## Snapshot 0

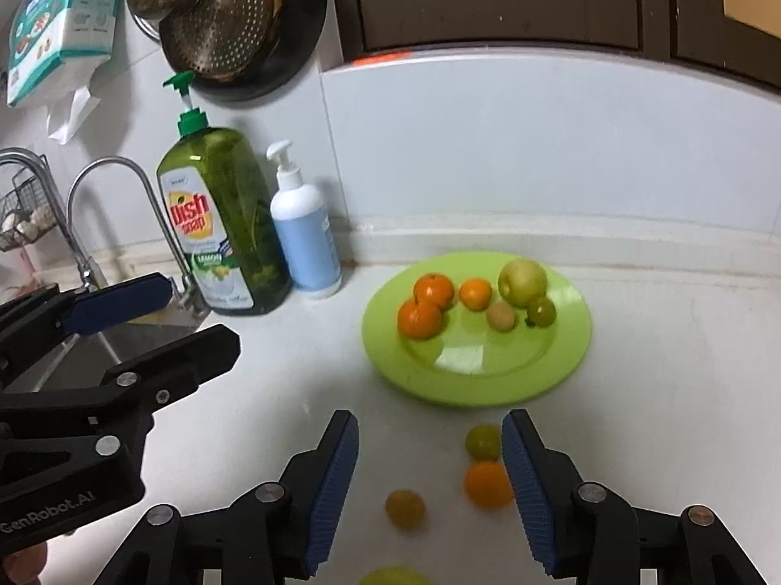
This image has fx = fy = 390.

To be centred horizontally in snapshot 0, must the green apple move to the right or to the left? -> left
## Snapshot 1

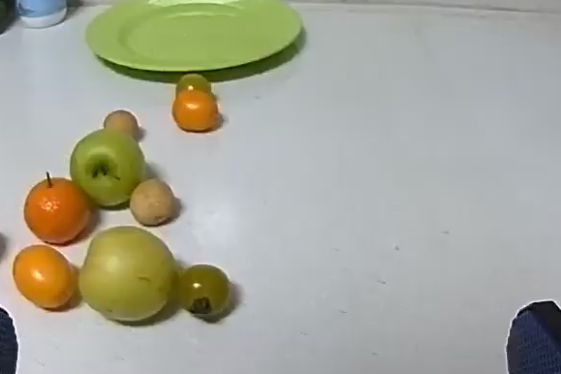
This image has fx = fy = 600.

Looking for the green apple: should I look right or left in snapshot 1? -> left
